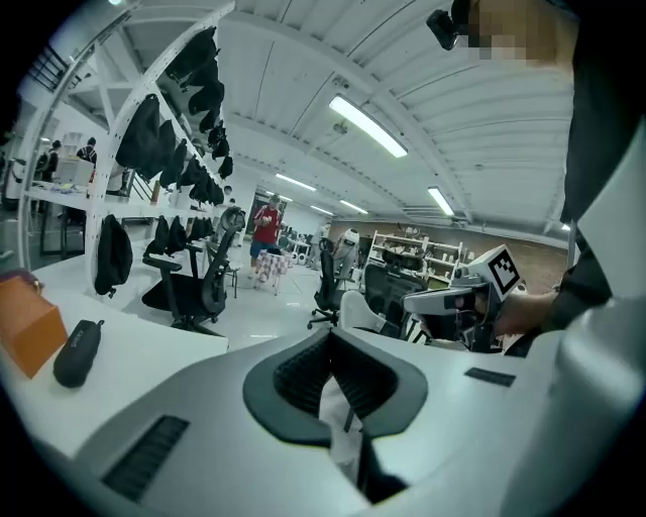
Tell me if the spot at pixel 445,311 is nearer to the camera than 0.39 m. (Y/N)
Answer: Y.
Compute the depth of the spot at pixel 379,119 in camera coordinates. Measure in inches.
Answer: 65 in.
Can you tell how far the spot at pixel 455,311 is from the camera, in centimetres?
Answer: 16 cm.
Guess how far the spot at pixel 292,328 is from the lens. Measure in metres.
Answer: 1.70 m.
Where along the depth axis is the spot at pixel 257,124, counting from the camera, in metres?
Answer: 2.27 m.
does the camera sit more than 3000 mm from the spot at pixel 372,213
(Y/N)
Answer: Y.
